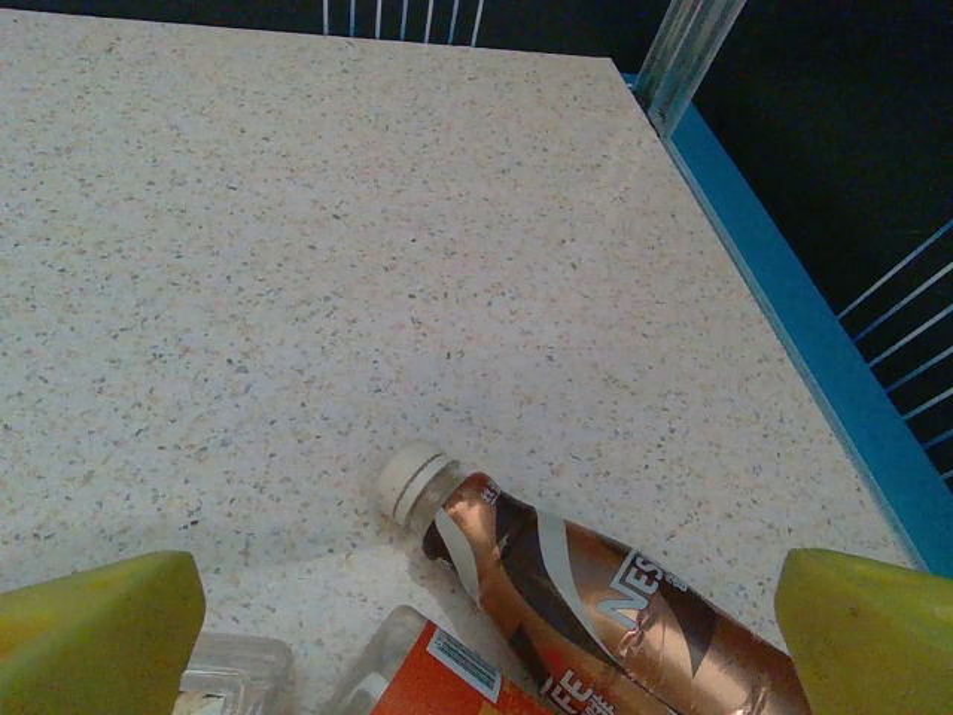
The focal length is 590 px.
If the image were rotated 90 degrees clockwise, would the white cap at <414, 465> be below or above the brown white-capped bottle at <614, 636>?
Answer: Above.
Coming at the white cap at <414, 465> from the side opposite the brown white-capped bottle at <614, 636>: is that the left or right in the camera image?
Answer: Left.
